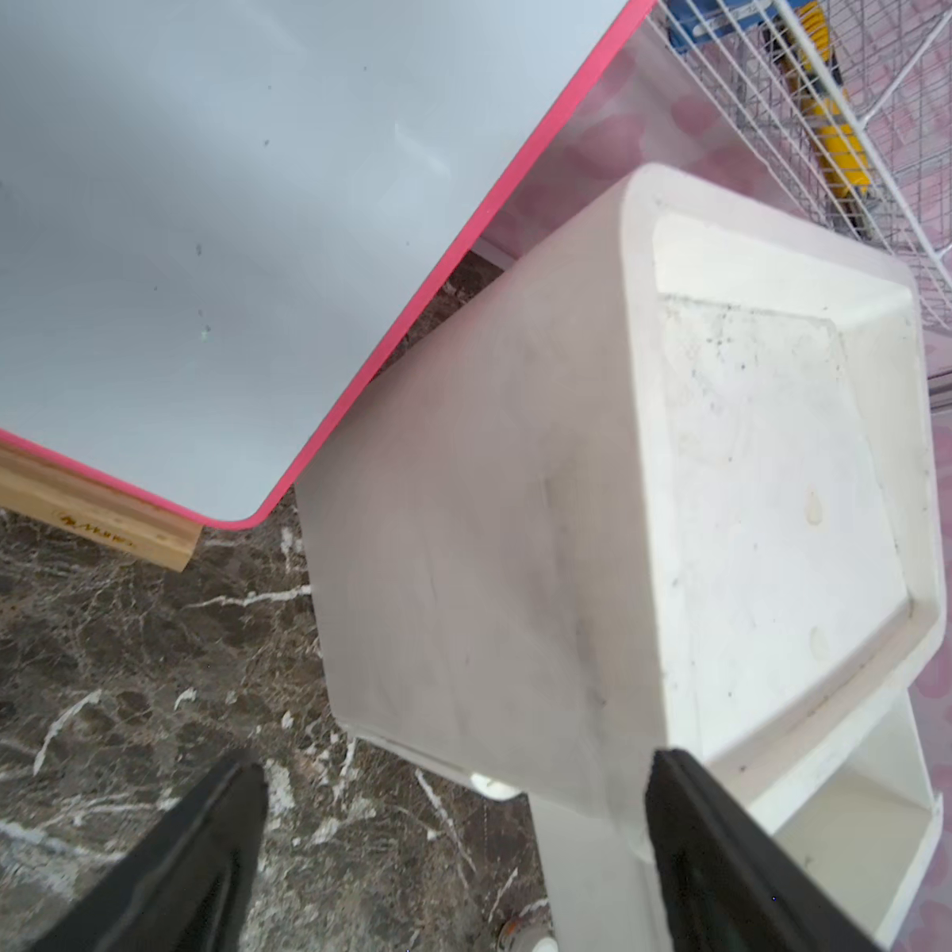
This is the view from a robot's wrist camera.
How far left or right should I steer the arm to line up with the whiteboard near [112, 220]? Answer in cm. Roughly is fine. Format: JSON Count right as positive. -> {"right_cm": -11}
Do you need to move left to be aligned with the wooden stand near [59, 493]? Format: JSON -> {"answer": true}
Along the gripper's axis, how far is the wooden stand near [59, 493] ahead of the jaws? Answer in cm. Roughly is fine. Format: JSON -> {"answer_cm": 15}
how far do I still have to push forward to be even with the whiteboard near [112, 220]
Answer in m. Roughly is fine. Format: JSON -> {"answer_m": 0.13}
